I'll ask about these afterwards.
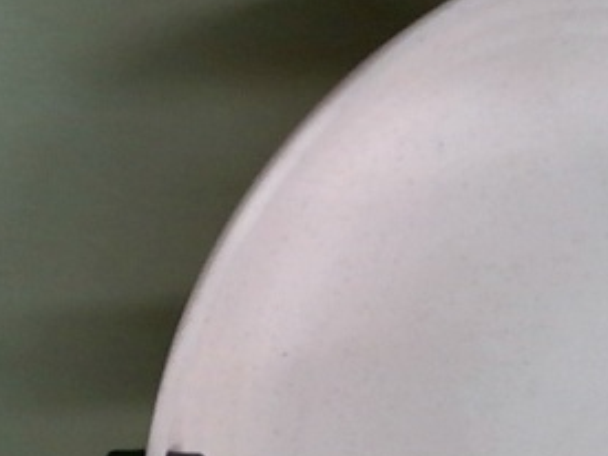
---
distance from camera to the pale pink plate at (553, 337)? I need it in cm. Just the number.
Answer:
19.5
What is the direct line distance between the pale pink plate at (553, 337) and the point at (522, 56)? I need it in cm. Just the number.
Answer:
6.5
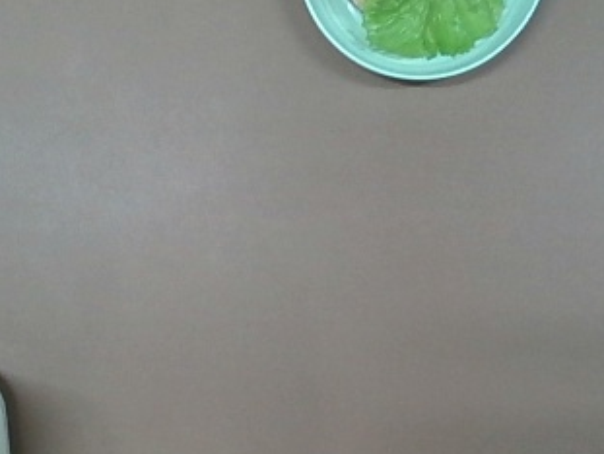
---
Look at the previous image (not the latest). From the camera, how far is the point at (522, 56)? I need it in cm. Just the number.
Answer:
16.5
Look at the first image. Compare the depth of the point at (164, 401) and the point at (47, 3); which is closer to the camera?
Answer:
point at (164, 401)
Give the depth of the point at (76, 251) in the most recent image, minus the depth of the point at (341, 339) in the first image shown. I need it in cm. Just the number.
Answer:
46.5
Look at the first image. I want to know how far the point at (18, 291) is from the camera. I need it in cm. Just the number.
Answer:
20.1
